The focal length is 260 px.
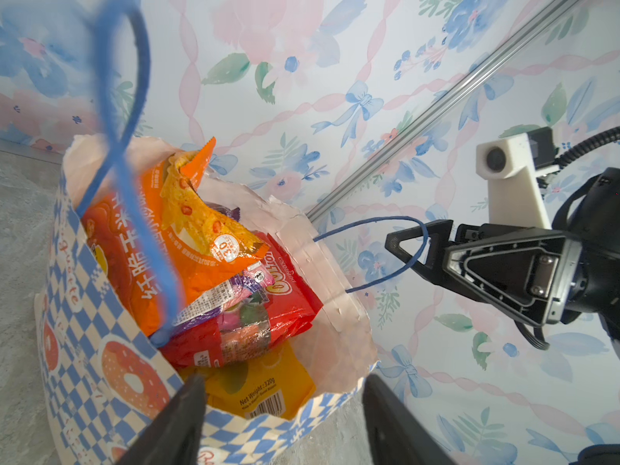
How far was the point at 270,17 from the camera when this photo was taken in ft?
1.363

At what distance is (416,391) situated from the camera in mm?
825

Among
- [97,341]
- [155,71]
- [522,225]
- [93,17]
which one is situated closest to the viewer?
[97,341]

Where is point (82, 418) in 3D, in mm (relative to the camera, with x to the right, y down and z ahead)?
(-153, 117, 160)

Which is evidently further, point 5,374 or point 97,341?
point 5,374

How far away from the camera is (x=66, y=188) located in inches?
5.50

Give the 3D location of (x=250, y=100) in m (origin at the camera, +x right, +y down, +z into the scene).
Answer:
(-0.121, -0.247, 0.514)

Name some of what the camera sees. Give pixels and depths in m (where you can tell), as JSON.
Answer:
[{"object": "blue cord handle", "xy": [426, 234]}, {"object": "red pack", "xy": [284, 290], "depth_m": 0.242}, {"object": "yellow pack", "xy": [263, 386]}]

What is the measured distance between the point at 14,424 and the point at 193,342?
0.222 m

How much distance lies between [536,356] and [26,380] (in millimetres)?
971

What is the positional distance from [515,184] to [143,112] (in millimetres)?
527

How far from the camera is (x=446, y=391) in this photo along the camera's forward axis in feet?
2.562

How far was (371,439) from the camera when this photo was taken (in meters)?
0.087

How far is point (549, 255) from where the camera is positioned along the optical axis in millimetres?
198

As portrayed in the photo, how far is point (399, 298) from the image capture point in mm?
885

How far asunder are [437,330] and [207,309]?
80.4 cm

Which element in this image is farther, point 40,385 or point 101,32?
point 101,32

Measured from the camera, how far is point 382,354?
0.898 meters
